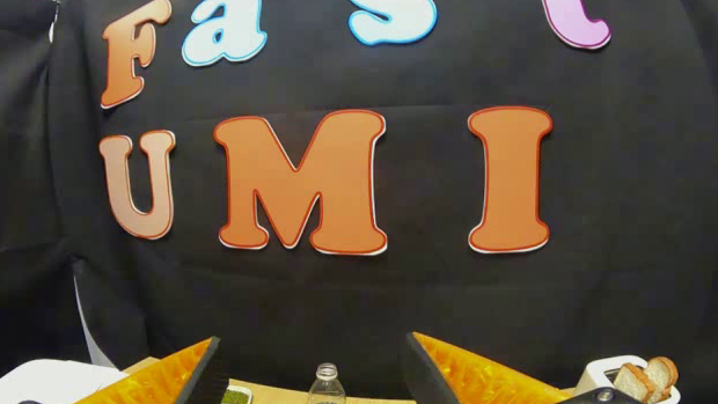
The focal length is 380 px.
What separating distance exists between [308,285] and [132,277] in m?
0.488

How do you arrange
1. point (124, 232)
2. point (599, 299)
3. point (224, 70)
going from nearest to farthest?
point (599, 299)
point (224, 70)
point (124, 232)

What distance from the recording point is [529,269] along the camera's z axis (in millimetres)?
623

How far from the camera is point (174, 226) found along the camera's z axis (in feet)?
2.492

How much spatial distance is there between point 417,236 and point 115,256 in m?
0.732

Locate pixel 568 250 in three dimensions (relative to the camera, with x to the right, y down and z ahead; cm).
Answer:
(38.9, 10.6, 60.7)

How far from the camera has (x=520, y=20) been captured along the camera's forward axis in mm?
595

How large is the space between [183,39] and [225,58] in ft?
0.469

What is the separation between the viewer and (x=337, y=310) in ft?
2.301

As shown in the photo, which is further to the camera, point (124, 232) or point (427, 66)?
point (124, 232)

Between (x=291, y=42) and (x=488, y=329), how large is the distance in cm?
73.8

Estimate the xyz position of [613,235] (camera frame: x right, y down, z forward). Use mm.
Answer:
(486, 80, 585)

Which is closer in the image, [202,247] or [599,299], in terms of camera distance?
[599,299]

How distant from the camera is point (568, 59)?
58.6cm

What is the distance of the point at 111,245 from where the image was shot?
0.783 metres

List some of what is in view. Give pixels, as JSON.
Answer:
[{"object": "rice cooker", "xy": [33, 389]}]

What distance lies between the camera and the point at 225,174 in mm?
719

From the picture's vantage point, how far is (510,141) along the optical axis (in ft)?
2.026
